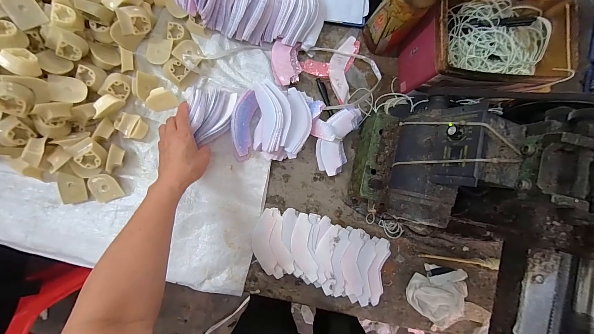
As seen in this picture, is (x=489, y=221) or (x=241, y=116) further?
(x=241, y=116)

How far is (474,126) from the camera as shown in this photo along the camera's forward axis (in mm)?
313

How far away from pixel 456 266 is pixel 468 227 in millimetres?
83

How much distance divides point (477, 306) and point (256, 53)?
661mm

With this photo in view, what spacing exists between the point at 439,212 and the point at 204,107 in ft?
1.291

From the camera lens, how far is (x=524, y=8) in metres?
0.464

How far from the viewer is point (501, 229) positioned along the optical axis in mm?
379

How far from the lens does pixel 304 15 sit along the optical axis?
18.65 inches

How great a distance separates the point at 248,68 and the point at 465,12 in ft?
1.271

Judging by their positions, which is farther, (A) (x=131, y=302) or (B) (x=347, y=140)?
(B) (x=347, y=140)

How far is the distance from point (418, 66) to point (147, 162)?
1.656 feet

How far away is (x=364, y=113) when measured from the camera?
20.49 inches

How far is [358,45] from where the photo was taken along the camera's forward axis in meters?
0.523

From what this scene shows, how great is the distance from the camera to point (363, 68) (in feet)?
1.752

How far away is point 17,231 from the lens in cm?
44.2

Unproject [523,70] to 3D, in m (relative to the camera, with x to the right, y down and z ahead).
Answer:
(0.382, -0.163, 0.450)

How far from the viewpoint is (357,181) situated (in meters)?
0.478

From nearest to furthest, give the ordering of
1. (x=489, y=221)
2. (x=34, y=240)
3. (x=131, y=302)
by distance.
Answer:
(x=131, y=302)
(x=489, y=221)
(x=34, y=240)

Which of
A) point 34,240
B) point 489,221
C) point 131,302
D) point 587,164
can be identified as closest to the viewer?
point 131,302

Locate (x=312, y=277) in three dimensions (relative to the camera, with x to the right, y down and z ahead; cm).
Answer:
(2.9, 19.8, 47.9)

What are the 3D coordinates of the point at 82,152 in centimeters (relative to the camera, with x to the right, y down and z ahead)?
(-34.0, -2.3, 42.2)

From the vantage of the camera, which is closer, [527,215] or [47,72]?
[527,215]

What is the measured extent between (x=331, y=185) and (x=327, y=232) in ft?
0.293
